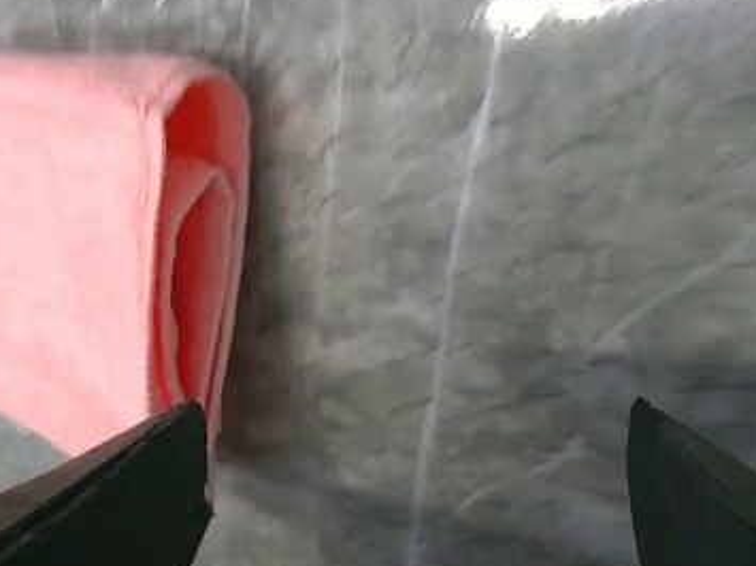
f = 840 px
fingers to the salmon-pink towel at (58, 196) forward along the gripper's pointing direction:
96 mm
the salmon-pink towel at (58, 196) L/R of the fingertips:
Left
